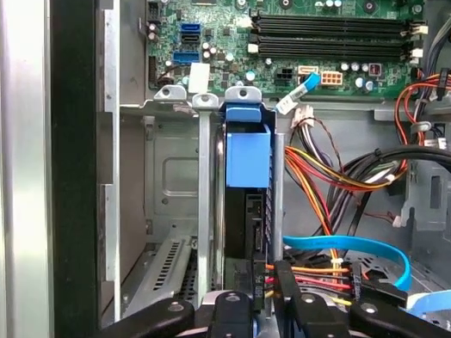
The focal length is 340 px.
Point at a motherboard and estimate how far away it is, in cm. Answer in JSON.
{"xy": [273, 9], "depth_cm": 29.7}
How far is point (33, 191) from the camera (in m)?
0.316
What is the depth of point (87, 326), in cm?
14.7
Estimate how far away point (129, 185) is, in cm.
25.7
